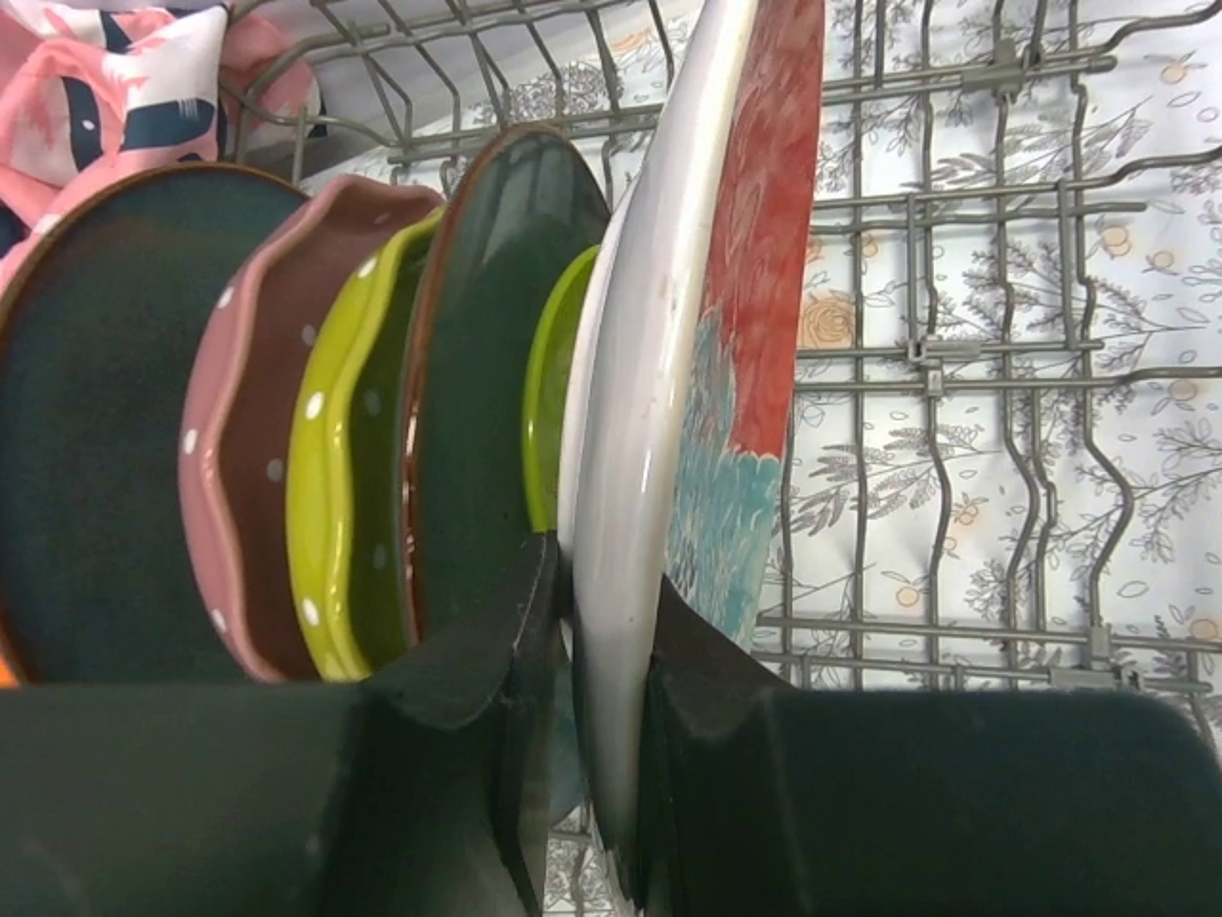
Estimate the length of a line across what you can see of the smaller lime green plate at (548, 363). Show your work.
Real size ≈ 7.8 cm
Edge pixels: (530, 519), (568, 268)
Size in the image = √((568 - 530)² + (519 - 268)²) = 254 px
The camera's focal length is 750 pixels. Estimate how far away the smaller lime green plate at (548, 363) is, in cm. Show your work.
Depth = focal length · real size / size in the image = 750 · 7.8 / 254 = 23.0 cm
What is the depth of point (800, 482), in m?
0.329
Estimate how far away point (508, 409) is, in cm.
20.6
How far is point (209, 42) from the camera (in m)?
0.315
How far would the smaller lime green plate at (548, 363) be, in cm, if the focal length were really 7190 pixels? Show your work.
Depth = focal length · real size / size in the image = 7190 · 7.8 / 254 = 220.8 cm
